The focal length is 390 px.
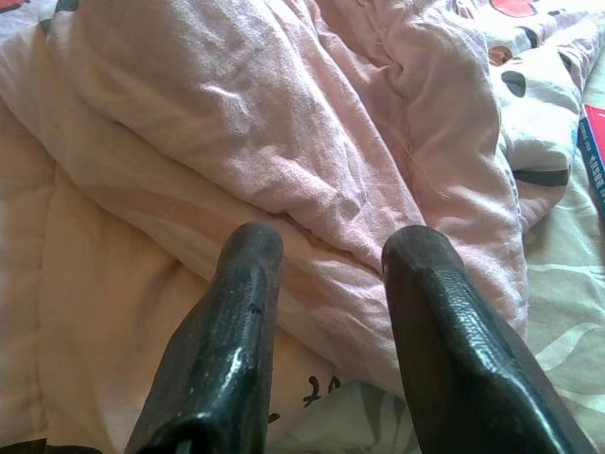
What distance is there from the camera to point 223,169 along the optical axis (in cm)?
12.9

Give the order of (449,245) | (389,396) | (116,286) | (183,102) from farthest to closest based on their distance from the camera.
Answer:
(389,396) → (116,286) → (183,102) → (449,245)

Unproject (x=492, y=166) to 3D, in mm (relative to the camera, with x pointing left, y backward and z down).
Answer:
(-85, -171, -27)

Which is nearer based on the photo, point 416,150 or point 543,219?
point 416,150

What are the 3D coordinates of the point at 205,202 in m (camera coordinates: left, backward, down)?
(0.035, -0.135, -0.008)

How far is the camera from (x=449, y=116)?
0.552ft

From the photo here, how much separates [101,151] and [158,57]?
0.141 feet

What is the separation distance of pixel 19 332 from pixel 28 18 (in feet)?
0.694

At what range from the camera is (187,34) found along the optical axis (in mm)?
117

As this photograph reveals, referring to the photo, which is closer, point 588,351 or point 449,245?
point 449,245

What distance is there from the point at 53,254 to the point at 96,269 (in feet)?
0.069

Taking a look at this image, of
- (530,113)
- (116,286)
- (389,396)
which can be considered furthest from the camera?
(530,113)

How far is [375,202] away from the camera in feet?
0.499

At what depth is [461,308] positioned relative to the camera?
2.43 inches

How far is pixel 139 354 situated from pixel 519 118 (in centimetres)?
21.7

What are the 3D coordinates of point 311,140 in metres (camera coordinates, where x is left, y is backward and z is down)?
(-0.003, -0.140, -0.032)

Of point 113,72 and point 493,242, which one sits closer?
point 113,72

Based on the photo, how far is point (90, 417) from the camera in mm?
138

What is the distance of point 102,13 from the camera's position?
120mm

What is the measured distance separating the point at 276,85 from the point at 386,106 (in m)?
0.062

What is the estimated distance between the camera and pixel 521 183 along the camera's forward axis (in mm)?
203

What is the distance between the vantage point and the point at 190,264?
14.5 cm

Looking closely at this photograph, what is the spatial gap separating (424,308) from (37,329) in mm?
150
